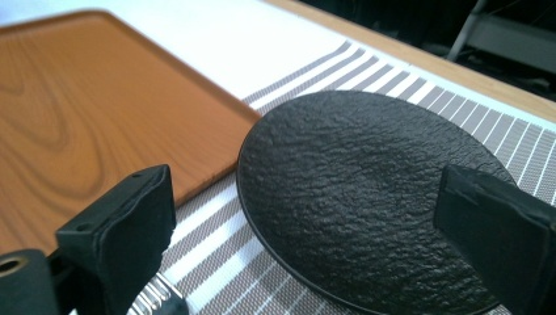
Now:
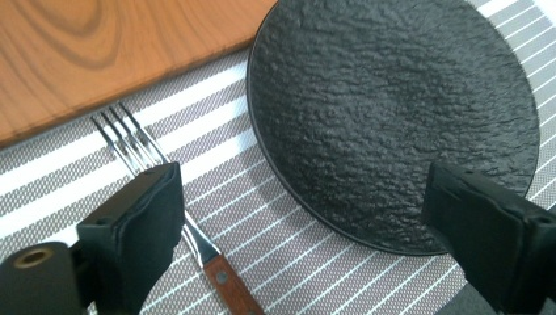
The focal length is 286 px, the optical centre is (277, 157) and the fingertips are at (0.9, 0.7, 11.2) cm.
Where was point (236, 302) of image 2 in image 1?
out of view
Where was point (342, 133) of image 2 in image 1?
[338, 218]
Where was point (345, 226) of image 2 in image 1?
[376, 306]
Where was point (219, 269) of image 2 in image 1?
out of view
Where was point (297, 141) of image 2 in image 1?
[298, 235]
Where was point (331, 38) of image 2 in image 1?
[301, 147]
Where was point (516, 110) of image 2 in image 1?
[476, 159]
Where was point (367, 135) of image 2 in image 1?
[362, 214]
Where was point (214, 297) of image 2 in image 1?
out of view
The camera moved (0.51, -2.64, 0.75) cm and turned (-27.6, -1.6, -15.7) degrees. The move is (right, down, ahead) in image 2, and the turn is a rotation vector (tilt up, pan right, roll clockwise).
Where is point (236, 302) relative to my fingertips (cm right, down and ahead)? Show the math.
Match in image 1: out of view, so can't triangulate
Estimated depth ≈ 15.5 cm
Right of the camera = (x - centre x) × depth / focal length = (236 - 277) × 15.5 / 286 = -2.2 cm
Down from the camera = (y - centre y) × depth / focal length = (302 - 157) × 15.5 / 286 = 7.9 cm
From the fingertips = (right, down, depth) - fingertips = (-2.2, 7.9, 15.5) - (0.9, 0.7, 11.2) = (-3.1, 7.2, 4.3) cm
Between the fingers? no
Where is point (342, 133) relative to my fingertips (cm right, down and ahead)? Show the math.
Match in image 1: (338, 218)
Lens distortion: small
Without the rotation = (338, 218) rotated by (27.6, 1.6, 15.7) degrees = (347, 95)
Disparity in y = 95 - 133 = -38 px
Pixels from centre = 95 - 157 = -62 px
Depth = (focal length × move down - pixels from centre × move ahead) / disparity = (286 × (-2.64) - (-62) × 0.75) / (-38) = (-755.04 - (-46.5)) / (-38) = -708.54 / (-38) = 18.6 cm
Right of the camera = (x - centre x) × depth / focal length = (342 - 277) × 18.6 / 286 = 4.2 cm
Down from the camera = (y - centre y) × depth / focal length = (133 - 157) × 18.6 / 286 = -1.6 cm
From the fingertips = (right, down, depth) - fingertips = (4.2, -1.6, 18.6) - (0.9, 0.7, 11.2) = (3.3, -2.3, 7.4) cm
Between the fingers? no
